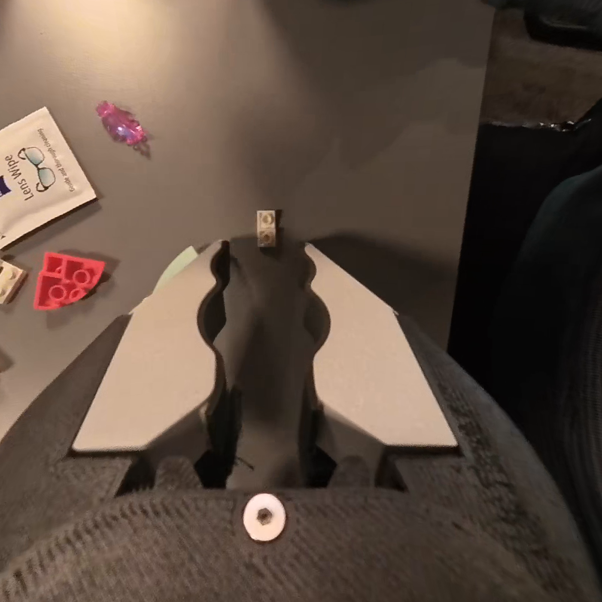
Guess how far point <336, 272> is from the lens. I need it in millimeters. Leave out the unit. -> 115
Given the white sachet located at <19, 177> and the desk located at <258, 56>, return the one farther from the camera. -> desk
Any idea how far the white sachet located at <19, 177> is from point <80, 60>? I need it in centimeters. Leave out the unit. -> 6.7
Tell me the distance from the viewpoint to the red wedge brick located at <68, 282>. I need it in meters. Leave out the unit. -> 0.139
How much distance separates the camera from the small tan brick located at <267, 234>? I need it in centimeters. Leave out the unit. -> 15.1
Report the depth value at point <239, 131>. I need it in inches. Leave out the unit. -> 6.3
